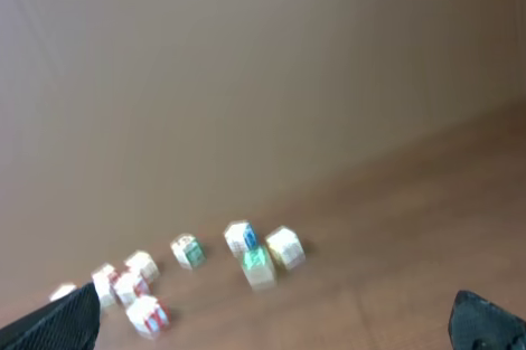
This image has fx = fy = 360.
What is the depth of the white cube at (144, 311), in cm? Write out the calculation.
Actual span ≈ 4.7 cm
Opposite edges: (135, 301), (160, 331)
Apparent span = √((160 − 135)² + (331 − 301)²) = 39 px
Distance from the camera = focal length × actual span / apparent span = 360 × 4.7 / 39 = 43.4 cm
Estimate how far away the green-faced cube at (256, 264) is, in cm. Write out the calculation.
Actual span ≈ 4.6 cm
Opposite edges: (251, 250), (265, 286)
Apparent span = √((265 − 251)² + (286 − 250)²) = 39 px
Distance from the camera = focal length × actual span / apparent span = 360 × 4.6 / 39 = 42.5 cm
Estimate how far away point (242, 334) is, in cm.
37.1
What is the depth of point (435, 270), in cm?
35.3
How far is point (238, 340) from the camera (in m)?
0.366
